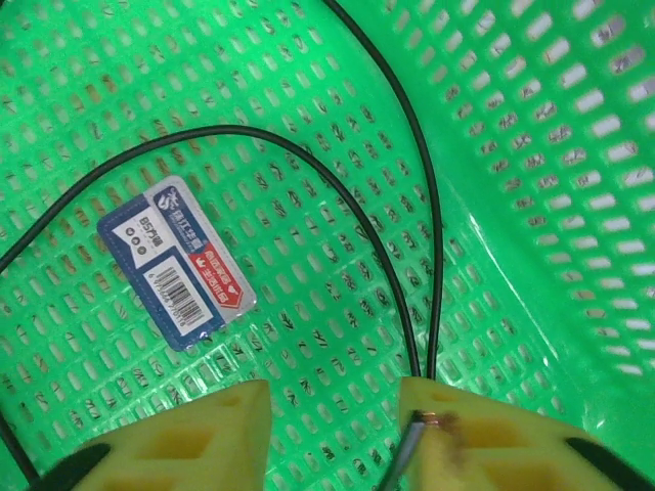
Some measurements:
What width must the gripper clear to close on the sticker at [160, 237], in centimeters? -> I'd say 3.4 cm.
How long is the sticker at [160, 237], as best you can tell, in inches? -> close to 2.1 in
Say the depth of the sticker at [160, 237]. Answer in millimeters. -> Roughly 139 mm from the viewpoint.
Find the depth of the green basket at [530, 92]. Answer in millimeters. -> Estimated at 107 mm.
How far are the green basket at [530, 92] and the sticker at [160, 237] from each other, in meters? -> They're about 0.124 m apart.
